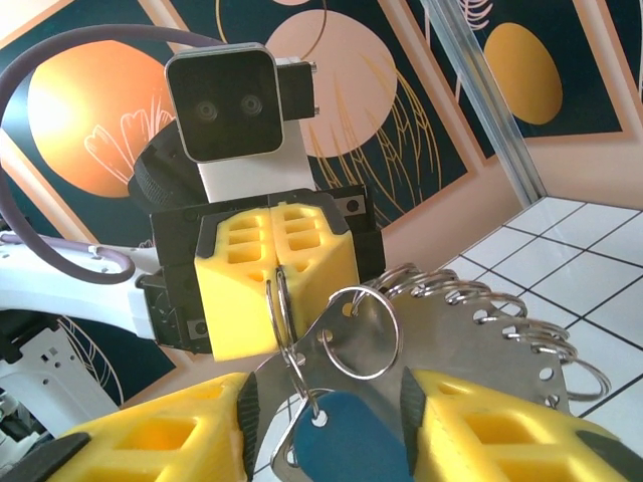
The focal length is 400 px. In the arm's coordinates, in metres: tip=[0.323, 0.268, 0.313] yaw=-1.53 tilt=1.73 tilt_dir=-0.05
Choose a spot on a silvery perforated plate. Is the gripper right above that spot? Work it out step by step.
Silvery perforated plate: at (472, 351)
Going straight down, the gripper lands: below the image
Gap right in the image ≈ 0.034 m
Gap up in the image ≈ 0.022 m
Image right, in the arm's axes = (cos(yaw), sin(yaw)) = (cos(-1.53), sin(-1.53)) = (0.041, -0.999)
Image up, in the arm's axes = (-sin(yaw), cos(yaw)) = (0.999, 0.041)
Move = gap right · image right + gap up · image up = 0.034 · (0.041, -0.999) + 0.022 · (0.999, 0.041) = (0.023, -0.033) m
Target = tip + move = (0.323, 0.268) + (0.023, -0.033) = (0.346, 0.235) m
Distance to move = √(0.023² + (-0.033)²) = 0.040 m
Lined up (within 0.02 m)? 0.040 ≥ 0.02, so no
